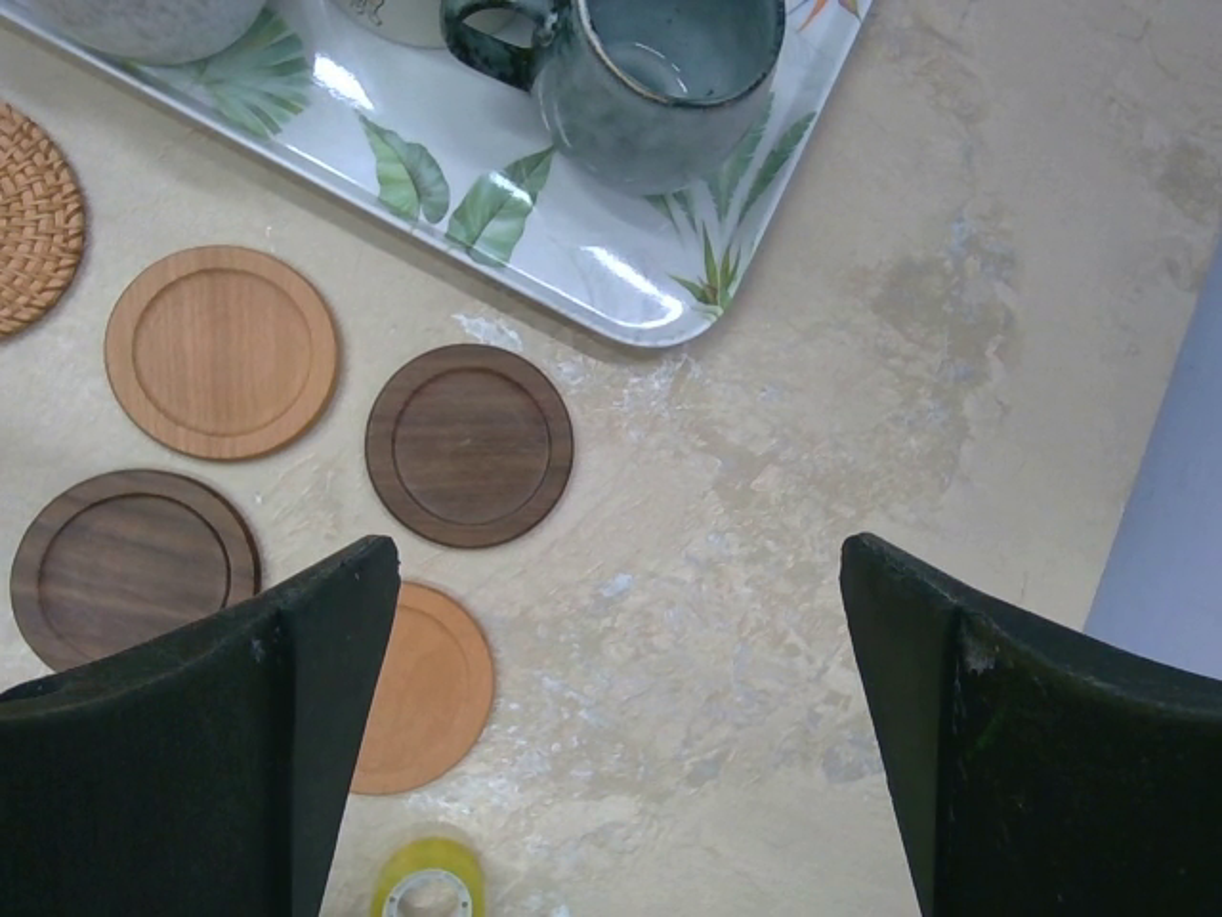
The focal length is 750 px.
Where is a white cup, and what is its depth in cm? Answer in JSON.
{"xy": [417, 33], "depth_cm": 31.7}
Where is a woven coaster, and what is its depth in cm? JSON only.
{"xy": [41, 195], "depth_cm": 29.8}
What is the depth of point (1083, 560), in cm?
40.2
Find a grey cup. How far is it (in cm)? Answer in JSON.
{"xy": [631, 109], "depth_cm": 27.0}
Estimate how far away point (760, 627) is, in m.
0.361
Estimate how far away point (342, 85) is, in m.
0.323
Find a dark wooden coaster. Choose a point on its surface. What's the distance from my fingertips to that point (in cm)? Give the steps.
Where the fingertips would meet: pixel (618, 548), depth ≈ 15.0 cm
Dark wooden coaster: pixel (468, 438), depth ≈ 33.0 cm
Forward = object depth - fingertip depth = 33.0 - 15.0 = 18.0 cm
Right of the fingertips ≈ -6.7 cm
Down from the fingertips ≈ -2.9 cm
Straight-line distance = sqrt(forward^2 + right^2 + down^2) = sqrt(18.0^2 + (-6.7)^2 + (-2.9)^2) = 19.4 cm
